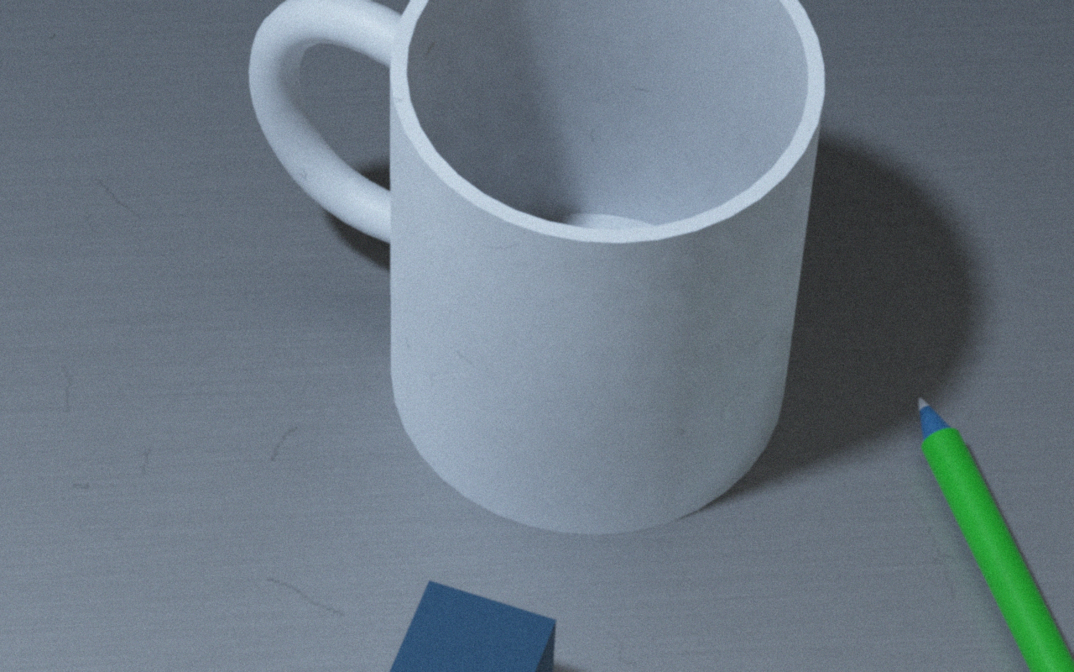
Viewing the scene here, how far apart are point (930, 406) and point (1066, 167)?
7.4cm

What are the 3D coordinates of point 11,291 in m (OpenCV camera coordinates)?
(-0.108, -0.009, 0.817)

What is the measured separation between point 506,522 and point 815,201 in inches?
4.12

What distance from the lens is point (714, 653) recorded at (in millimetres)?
770

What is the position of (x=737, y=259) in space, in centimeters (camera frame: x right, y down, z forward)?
(3.7, -1.4, 72.6)

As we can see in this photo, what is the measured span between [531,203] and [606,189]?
16 mm

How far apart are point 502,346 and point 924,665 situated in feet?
0.348

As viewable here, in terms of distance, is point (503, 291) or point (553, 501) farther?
point (553, 501)

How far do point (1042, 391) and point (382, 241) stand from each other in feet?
0.459

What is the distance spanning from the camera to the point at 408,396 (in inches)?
31.00

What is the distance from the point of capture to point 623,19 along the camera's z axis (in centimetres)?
77.7

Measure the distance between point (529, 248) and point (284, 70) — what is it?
0.282ft

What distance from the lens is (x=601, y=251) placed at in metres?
0.711

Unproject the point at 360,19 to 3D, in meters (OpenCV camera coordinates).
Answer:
(-0.034, -0.060, 0.754)

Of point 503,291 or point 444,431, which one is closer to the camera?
point 503,291

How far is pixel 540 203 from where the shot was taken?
2.698 feet

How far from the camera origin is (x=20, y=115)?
84.4 cm

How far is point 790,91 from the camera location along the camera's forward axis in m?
0.753

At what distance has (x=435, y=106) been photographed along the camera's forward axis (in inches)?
30.33

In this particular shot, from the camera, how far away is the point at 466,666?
737 mm
